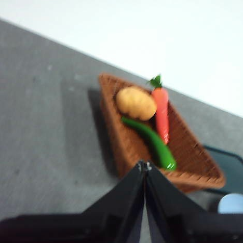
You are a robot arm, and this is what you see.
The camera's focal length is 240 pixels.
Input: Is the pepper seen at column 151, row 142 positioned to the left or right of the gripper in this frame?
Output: right
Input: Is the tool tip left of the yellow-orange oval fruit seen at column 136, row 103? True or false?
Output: false
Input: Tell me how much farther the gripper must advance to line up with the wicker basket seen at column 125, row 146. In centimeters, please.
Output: 17.5 cm
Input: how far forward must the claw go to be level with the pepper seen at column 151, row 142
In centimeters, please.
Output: 28.4 cm
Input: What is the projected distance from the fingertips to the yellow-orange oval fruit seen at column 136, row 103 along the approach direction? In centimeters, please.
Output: 35.8 cm
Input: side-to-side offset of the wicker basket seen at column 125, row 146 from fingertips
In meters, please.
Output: left: 0.026 m
